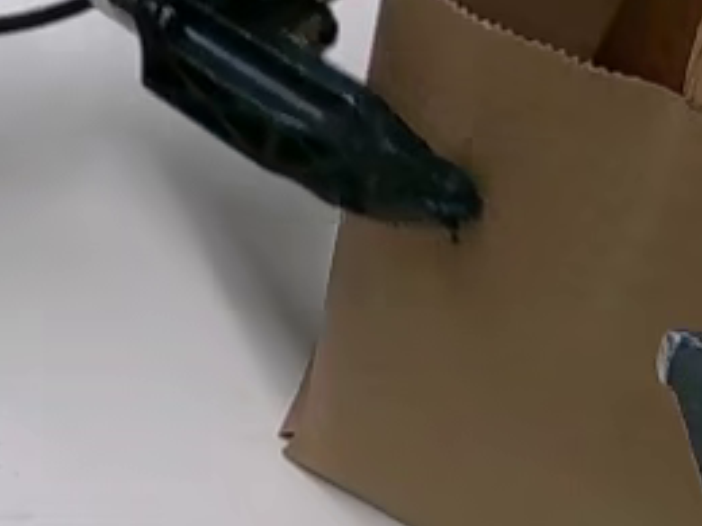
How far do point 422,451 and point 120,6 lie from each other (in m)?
0.122

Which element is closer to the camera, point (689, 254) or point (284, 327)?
point (689, 254)

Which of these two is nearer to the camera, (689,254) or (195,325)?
(689,254)

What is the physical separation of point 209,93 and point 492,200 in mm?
64

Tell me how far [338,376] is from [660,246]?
9.1 cm

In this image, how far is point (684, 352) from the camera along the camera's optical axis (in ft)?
0.343

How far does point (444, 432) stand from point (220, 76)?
0.094 m

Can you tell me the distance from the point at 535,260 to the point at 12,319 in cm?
17.1

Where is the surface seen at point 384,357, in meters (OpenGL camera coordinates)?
(0.007, -0.021, -0.241)

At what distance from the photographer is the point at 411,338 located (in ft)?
0.762

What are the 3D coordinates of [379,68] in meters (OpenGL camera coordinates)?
(0.005, 0.036, -0.204)

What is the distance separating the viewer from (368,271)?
22.7 cm

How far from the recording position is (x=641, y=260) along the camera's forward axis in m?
0.191

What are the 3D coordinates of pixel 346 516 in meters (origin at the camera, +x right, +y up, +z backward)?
(-0.001, -0.065, -0.278)

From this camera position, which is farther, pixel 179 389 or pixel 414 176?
pixel 179 389

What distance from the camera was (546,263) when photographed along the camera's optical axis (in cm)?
20.1

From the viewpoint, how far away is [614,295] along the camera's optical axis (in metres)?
0.198

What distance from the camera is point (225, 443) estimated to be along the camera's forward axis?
289mm

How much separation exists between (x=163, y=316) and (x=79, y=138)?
8.1 cm

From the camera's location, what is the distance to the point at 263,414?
296mm

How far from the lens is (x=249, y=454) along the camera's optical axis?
28.8 cm
